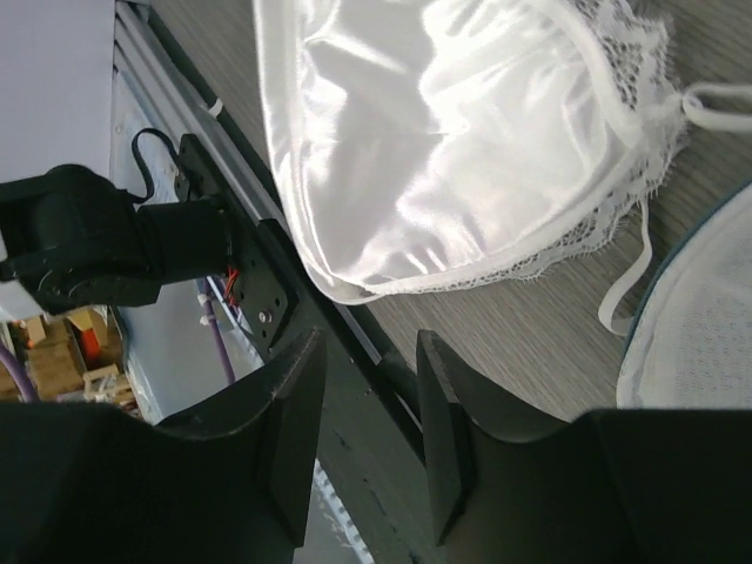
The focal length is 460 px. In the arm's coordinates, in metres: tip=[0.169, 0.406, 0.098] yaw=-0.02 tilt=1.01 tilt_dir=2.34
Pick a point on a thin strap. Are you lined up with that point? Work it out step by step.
Thin strap: pixel (619, 326)
Going straight down, the gripper lands at: (508, 294)
Gap right in the image ≈ 0.047 m
Gap up in the image ≈ -0.003 m
Image right, in the arm's axes = (cos(yaw), sin(yaw)) = (cos(-0.02), sin(-0.02)) = (1.000, -0.020)
Image up, in the arm's axes = (-sin(yaw), cos(yaw)) = (0.020, 1.000)
Move = gap right · image right + gap up · image up = 0.047 · (1.000, -0.020) + (-0.003) · (0.020, 1.000) = (0.047, -0.004) m
New position = tip + move = (0.169, 0.406) + (0.047, -0.004) = (0.216, 0.402) m
Length of the move = √(0.047² + (-0.004)²) = 0.047 m
Lined up (within 0.02 m)? 0.047 ≥ 0.02, so no
